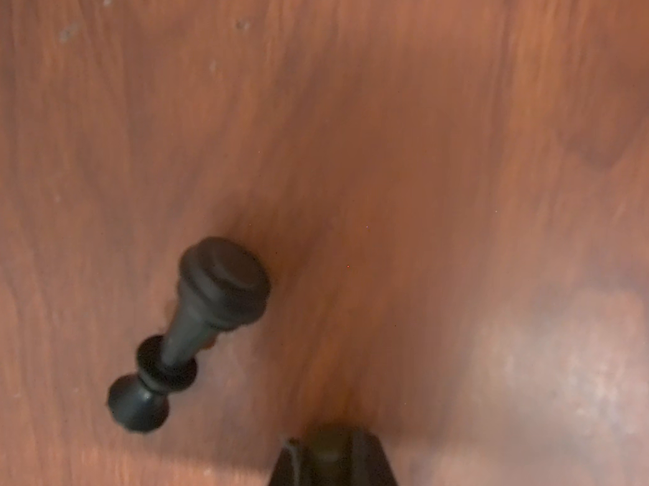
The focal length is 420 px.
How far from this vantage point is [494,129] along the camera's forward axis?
7.8cm

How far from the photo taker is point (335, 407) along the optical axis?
10.0 centimetres

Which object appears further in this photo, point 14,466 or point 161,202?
point 14,466

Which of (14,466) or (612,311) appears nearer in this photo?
(612,311)

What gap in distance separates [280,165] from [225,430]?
6.2 cm

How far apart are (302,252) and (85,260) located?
0.049 metres

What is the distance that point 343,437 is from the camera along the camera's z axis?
95 mm

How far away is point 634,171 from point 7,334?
14.2 centimetres

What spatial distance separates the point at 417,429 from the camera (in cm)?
9.9

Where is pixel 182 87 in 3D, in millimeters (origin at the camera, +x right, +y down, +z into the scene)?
(-28, -29, 82)

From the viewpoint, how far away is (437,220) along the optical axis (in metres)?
0.084

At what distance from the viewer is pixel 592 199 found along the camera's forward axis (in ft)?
0.261

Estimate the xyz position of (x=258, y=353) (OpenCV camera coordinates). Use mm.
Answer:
(-15, 23, 98)

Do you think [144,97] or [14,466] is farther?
[14,466]

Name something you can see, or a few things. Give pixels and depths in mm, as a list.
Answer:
- reddish wooden bench (584,87): 74 mm

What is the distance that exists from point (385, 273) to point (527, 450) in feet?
0.171

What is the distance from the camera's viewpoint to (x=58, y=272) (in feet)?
0.320

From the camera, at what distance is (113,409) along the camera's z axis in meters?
0.092
